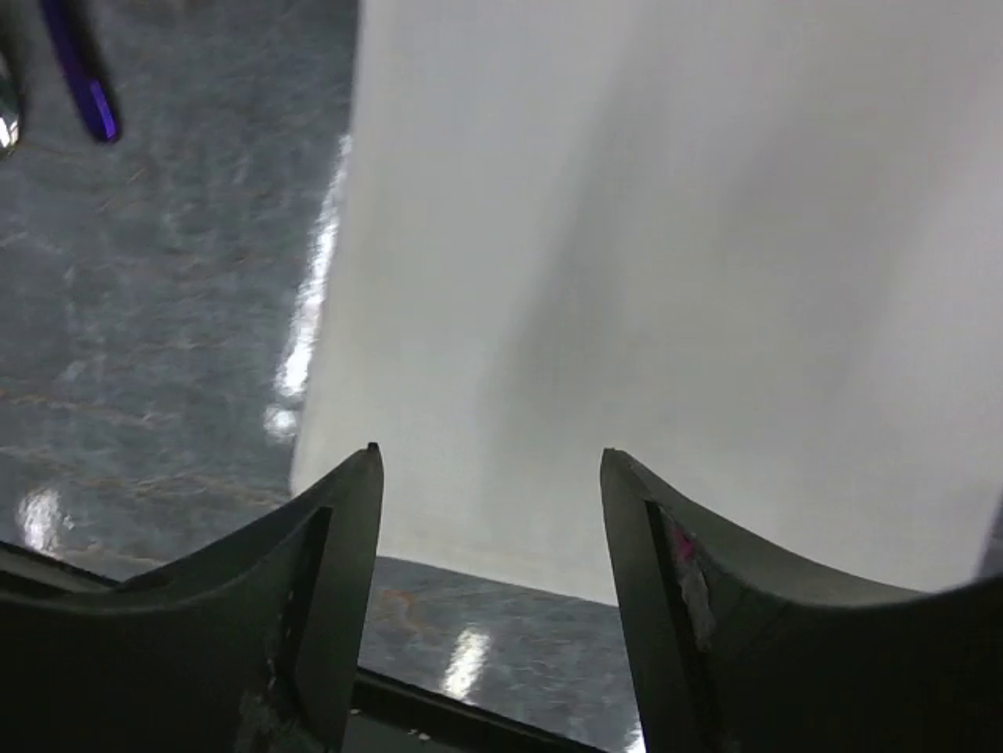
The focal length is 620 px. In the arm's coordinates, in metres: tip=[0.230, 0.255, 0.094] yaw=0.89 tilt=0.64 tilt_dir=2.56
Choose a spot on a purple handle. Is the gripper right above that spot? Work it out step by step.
Purple handle: pixel (68, 35)
Spot straight below the gripper: (508, 388)
Gap right in the image ≈ -0.140 m
Gap up in the image ≈ 0.118 m
Image right, in the arm's axes = (cos(yaw), sin(yaw)) = (cos(0.89), sin(0.89)) = (0.629, 0.777)
Image up, in the arm's axes = (-sin(yaw), cos(yaw)) = (-0.777, 0.629)
Move = gap right × image right + gap up × image up = -0.140 × (0.629, 0.777) + 0.118 × (-0.777, 0.629) = (-0.180, -0.035) m
Goal = tip + move = (0.230, 0.255) + (-0.180, -0.035) = (0.050, 0.220) m
Length of the move = √((-0.180)² + (-0.035)²) = 0.183 m
Lined up (within 0.02 m)? 0.183 ≥ 0.02, so no
